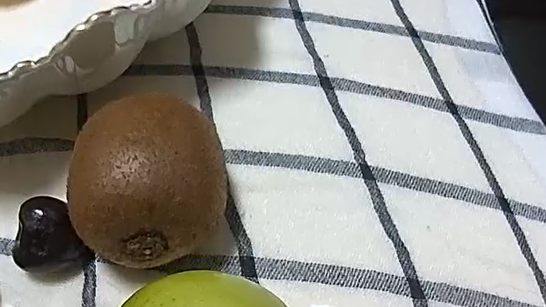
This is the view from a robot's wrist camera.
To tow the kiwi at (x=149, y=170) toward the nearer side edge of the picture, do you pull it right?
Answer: No
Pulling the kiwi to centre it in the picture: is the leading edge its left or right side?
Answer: Right
